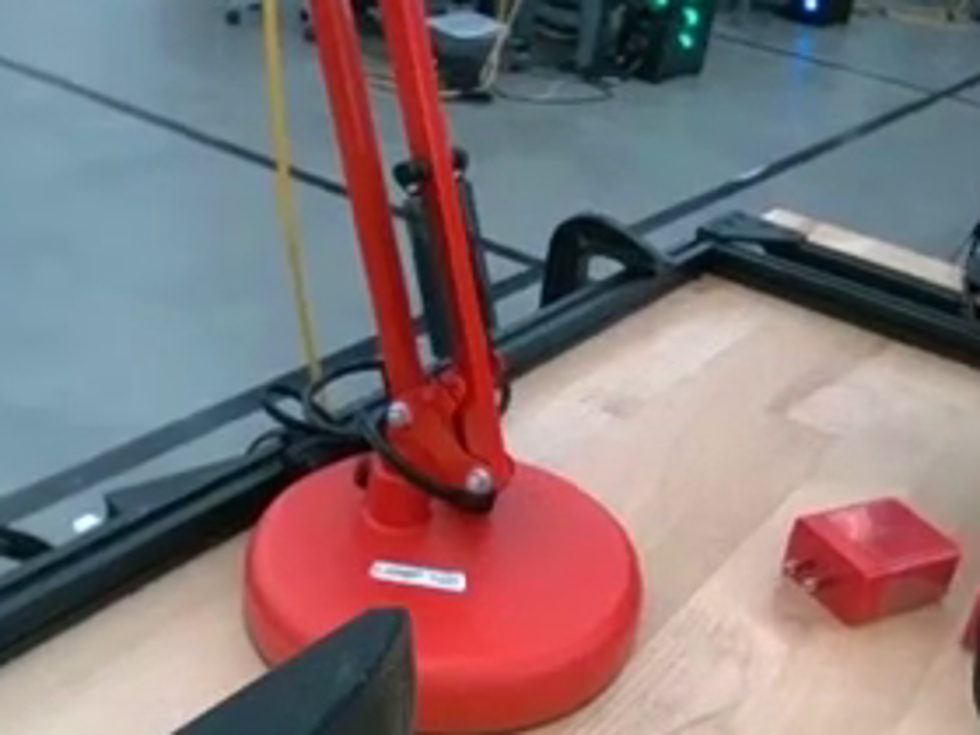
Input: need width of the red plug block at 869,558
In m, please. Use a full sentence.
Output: To grasp the red plug block at 869,558, the gripper must open about 0.048 metres.
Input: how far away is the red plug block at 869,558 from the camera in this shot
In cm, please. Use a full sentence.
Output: The z-distance from the camera to the red plug block at 869,558 is 45.0 centimetres.
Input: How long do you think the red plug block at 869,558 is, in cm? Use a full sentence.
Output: At its longest, the red plug block at 869,558 measures roughly 7.0 centimetres.
